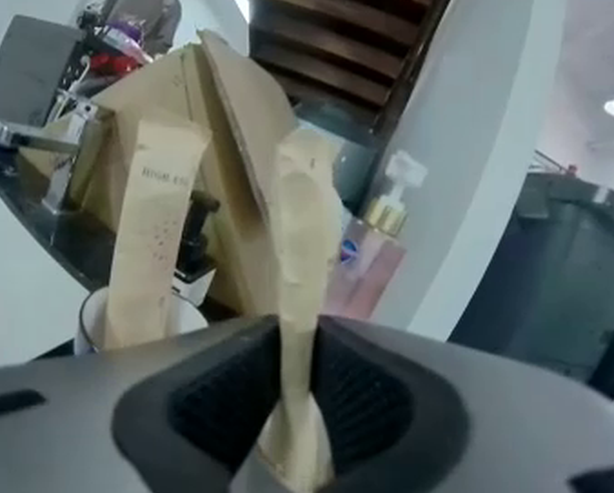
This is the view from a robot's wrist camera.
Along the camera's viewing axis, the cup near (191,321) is 17.1 cm out.
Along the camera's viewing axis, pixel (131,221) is 14.4 cm out.
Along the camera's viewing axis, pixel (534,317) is 58.0 cm out.
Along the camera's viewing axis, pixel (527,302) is 59.1 cm out.
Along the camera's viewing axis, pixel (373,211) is 25.9 cm out.
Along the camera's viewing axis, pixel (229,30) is 247.2 cm out.
